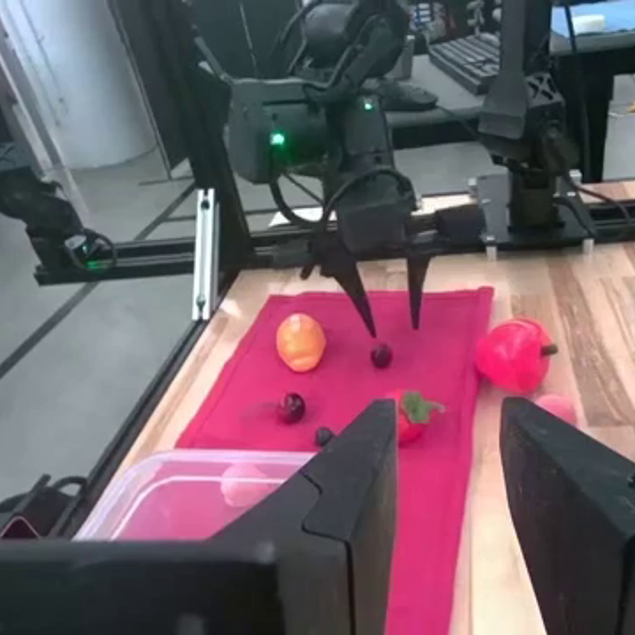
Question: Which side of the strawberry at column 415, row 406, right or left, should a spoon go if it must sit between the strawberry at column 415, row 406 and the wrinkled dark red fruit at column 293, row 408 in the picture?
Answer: left

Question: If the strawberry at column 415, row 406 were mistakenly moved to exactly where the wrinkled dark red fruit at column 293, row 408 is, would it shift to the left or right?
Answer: left

